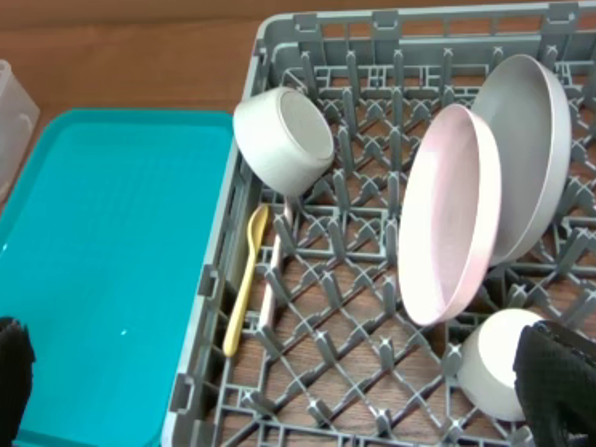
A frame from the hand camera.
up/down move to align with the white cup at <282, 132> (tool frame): Down: 11.6 cm.
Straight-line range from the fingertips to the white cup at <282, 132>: 41.0 cm.
